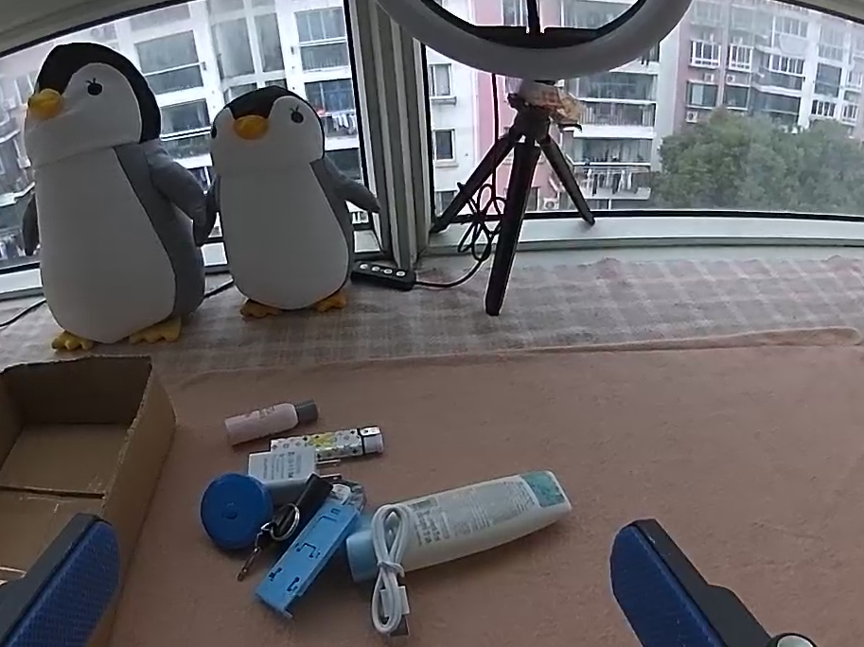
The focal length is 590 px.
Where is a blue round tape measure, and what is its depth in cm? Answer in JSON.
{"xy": [236, 503], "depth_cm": 36.1}
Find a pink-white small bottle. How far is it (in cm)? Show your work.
Pixel: (277, 418)
Opposite edges: (227, 433), (317, 408)
Size in pixels = √((317 − 227)² + (433 − 408)²) = 93 px
Physical size ≈ 7.1 cm
Distance from the camera = focal length × physical size / size in pixels = 590 × 7.1 / 93 = 45.0 cm
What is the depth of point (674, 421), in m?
0.404
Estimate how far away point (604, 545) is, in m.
0.333
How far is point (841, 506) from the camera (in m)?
0.309
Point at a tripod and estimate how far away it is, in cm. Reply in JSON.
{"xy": [530, 136], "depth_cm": 48.6}
